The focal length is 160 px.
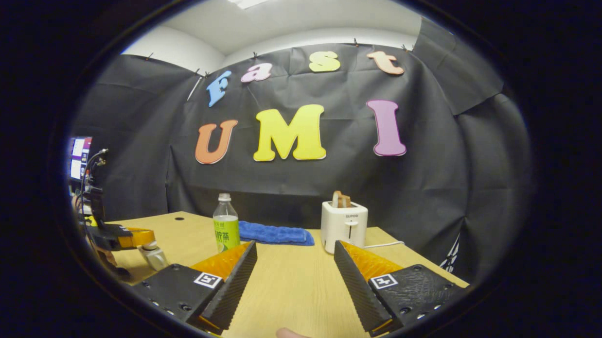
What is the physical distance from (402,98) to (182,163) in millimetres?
1484

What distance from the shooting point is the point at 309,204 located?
674 millimetres

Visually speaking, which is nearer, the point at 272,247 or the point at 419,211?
the point at 272,247

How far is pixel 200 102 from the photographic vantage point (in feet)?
3.377

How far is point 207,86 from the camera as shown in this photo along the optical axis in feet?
3.470

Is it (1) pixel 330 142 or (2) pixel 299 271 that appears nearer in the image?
(2) pixel 299 271

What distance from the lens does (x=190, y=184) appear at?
0.864m

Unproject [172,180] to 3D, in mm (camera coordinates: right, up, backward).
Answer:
(-1021, -95, -925)

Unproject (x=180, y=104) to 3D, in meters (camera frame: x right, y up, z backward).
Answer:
(-1.115, 0.703, -0.997)

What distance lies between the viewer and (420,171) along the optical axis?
545 mm

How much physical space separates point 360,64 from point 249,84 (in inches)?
29.68

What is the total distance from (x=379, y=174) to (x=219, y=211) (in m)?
0.602

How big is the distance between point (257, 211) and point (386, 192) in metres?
0.613

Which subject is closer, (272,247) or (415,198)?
(272,247)

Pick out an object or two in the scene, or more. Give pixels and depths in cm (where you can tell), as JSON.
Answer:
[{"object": "small white teapot", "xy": [156, 259]}, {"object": "bottle", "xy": [226, 224], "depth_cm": 29.8}]

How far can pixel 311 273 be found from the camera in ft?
0.994

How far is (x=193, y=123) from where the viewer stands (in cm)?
98.7

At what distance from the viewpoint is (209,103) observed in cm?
98.3
